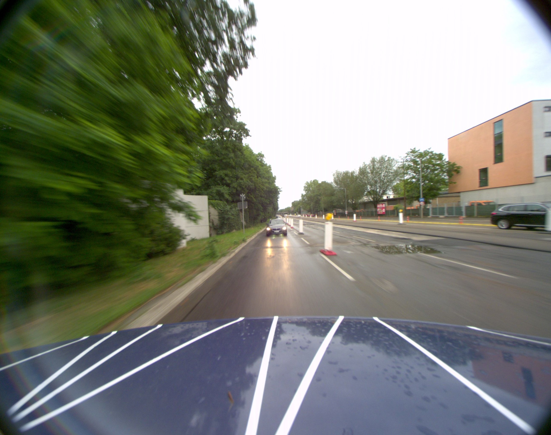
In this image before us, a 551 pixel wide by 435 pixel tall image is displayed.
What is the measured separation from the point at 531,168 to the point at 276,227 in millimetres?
33624

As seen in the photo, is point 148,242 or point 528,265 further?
point 148,242

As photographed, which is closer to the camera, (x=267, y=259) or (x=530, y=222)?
(x=267, y=259)

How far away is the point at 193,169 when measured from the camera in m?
5.78

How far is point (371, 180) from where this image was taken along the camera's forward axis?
51453 millimetres

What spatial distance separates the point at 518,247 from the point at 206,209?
2046 cm

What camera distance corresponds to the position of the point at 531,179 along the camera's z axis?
24144mm

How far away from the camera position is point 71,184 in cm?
325

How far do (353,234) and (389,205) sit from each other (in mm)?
48611

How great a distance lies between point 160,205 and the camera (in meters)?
6.68

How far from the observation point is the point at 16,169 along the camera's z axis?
8.58ft

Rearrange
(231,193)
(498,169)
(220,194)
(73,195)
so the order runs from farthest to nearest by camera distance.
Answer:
(498,169) → (231,193) → (220,194) → (73,195)

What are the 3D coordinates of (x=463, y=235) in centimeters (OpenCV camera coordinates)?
(1092, 90, 1128)

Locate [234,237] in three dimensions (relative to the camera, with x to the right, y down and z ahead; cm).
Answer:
(-338, 146, 1562)

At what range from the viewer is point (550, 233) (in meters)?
9.57

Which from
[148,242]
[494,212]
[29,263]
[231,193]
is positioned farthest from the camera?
[231,193]

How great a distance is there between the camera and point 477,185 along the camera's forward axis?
30.9 meters

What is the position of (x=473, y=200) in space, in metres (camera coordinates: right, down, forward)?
(32.47, -3.17, 31.96)

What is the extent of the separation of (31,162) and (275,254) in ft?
24.3

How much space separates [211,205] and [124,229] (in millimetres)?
16215

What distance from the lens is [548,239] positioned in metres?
8.83

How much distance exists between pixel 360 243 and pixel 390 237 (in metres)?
3.41

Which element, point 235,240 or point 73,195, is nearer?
point 73,195
